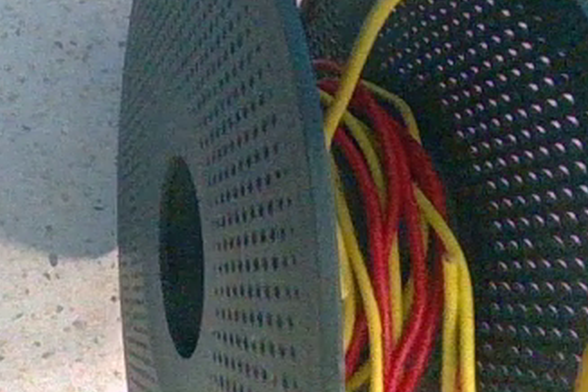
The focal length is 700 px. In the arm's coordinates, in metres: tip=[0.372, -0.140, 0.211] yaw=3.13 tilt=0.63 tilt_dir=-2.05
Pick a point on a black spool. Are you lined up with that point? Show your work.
Black spool: at (234, 222)
Where the gripper would land if lowered vertically: (74, 234)
Gap right in the image ≈ 0.014 m
Gap up in the image ≈ 0.016 m
Image right, in the arm's axes = (cos(yaw), sin(yaw)) = (cos(3.13), sin(3.13)) = (-1.000, 0.012)
Image up, in the arm's axes = (-sin(yaw), cos(yaw)) = (-0.012, -1.000)
Move = gap right · image right + gap up · image up = 0.014 · (-1.000, 0.012) + 0.016 · (-0.012, -1.000) = (-0.014, -0.016) m
Target = tip + move = (0.372, -0.140) + (-0.014, -0.016) = (0.358, -0.156) m
Length of the move = √((-0.014)² + (-0.016)²) = 0.021 m
Lined up (within 0.02 m)? 0.021 ≥ 0.02, so no
